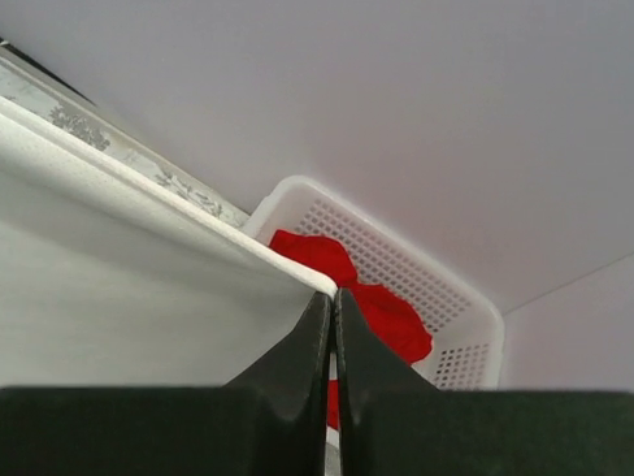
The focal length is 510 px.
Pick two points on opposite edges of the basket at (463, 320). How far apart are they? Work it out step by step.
Real size ~ 35.4 cm
Opposite edges: (274, 190), (499, 373)
Size in pixels = sqrt((499 - 274)**2 + (373 - 190)**2) = 290 px
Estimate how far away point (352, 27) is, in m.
0.468
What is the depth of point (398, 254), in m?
0.662
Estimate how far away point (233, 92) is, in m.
0.578
